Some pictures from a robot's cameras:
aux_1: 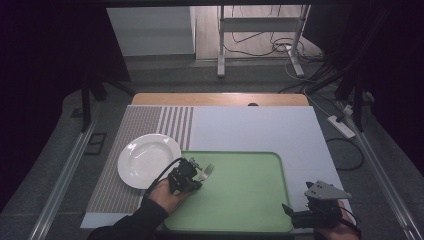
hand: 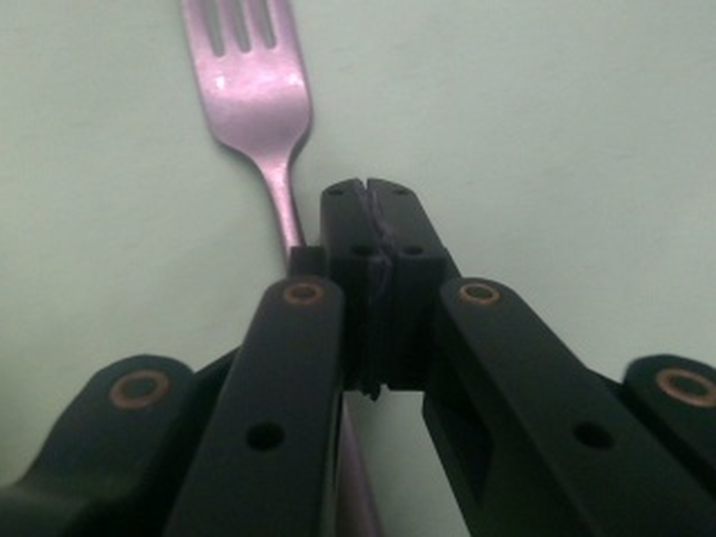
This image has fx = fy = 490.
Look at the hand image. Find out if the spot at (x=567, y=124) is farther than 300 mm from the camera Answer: No.
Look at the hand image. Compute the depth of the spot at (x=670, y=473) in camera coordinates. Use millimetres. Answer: 51 mm.
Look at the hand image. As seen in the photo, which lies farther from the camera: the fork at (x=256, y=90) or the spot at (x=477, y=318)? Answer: The fork at (x=256, y=90).
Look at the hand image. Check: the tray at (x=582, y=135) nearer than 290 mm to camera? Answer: Yes.
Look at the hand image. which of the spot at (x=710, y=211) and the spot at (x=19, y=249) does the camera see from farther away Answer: The spot at (x=710, y=211).
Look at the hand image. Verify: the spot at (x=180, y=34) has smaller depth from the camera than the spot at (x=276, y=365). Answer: No.
